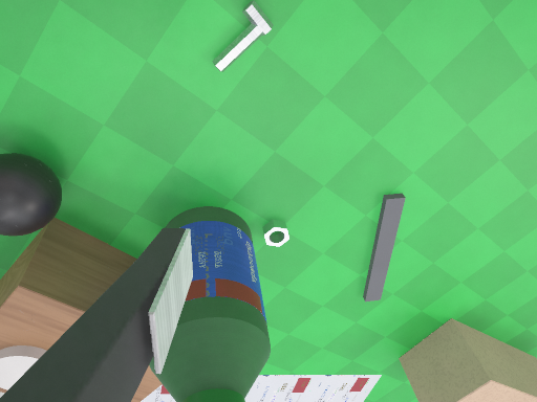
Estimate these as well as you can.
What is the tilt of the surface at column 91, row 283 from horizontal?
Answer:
around 90 deg
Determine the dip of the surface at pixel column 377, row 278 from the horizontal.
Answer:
around 0 deg
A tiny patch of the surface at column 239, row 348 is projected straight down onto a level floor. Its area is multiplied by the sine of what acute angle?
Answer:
around 35 deg
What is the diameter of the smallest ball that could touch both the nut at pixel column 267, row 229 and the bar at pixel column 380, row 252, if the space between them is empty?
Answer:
around 6.6 centimetres
